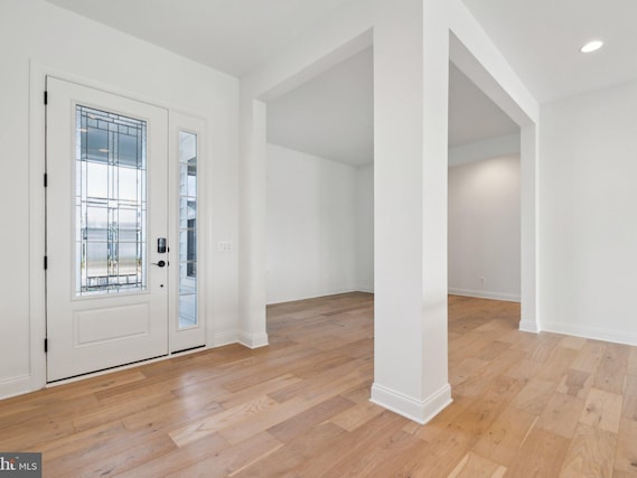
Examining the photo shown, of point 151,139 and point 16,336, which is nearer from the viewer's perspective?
point 16,336

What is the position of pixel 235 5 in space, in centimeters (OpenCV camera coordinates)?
(-66, -188, 263)

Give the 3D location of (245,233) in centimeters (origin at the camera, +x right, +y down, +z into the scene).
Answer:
(-82, -6, 370)

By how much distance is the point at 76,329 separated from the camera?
2773 mm

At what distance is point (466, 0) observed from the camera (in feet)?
7.99

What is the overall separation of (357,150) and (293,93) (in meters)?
2.73

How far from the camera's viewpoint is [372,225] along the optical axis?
300 inches

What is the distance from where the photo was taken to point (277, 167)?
6.36 m

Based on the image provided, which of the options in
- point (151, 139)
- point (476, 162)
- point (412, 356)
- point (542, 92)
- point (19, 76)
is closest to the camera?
point (412, 356)

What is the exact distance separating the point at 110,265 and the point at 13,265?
64cm

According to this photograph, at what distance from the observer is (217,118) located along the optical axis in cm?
365

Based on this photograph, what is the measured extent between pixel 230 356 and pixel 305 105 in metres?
3.30

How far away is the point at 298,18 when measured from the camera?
2757mm

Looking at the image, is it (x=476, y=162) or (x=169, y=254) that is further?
(x=476, y=162)

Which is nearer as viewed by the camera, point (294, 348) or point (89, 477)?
point (89, 477)

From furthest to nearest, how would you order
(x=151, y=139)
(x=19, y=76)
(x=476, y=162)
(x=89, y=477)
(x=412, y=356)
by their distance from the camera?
1. (x=476, y=162)
2. (x=151, y=139)
3. (x=19, y=76)
4. (x=412, y=356)
5. (x=89, y=477)

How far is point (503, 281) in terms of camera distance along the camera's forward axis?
6212 millimetres

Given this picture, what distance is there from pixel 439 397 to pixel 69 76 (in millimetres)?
3813

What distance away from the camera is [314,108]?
4.53m

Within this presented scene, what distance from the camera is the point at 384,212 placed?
7.56ft

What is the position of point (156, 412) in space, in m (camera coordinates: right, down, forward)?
(-1.10, 1.18, 2.23)

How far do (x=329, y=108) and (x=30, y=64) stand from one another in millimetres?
3114

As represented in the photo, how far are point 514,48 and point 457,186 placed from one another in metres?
4.02
